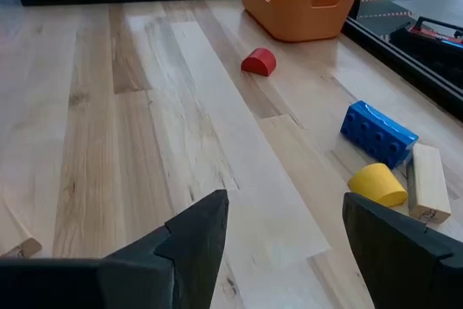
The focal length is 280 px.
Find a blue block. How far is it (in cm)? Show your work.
Pixel: (387, 140)
Opposite edges: (366, 151), (387, 117)
Apparent span = √((387 − 366)² + (151 − 117)²) = 40 px
Real span ≈ 3.6 cm
Distance from the camera = focal length × real span / apparent span = 280 × 3.6 / 40 = 25.2 cm
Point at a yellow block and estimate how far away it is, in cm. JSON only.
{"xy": [375, 183], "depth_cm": 21.9}
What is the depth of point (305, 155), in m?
0.260
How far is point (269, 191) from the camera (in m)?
0.227
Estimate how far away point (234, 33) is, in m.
0.435
